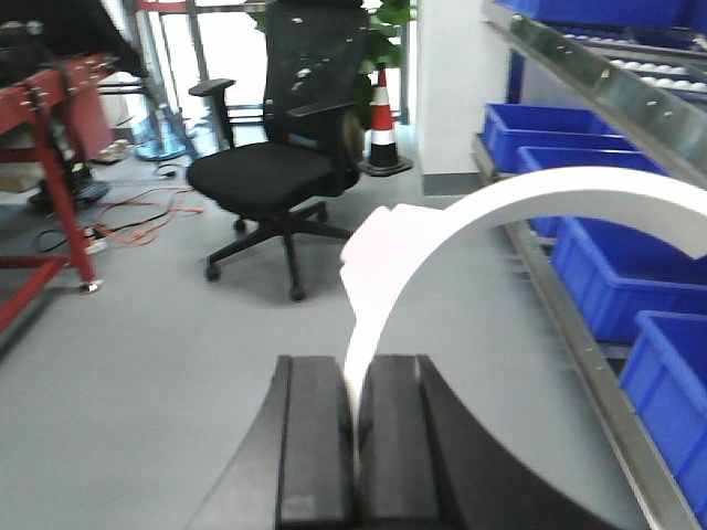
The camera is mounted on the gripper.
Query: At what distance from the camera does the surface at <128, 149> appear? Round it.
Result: 12 feet
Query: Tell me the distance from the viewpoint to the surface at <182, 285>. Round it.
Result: 7 feet
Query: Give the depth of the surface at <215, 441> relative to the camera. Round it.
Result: 5 feet
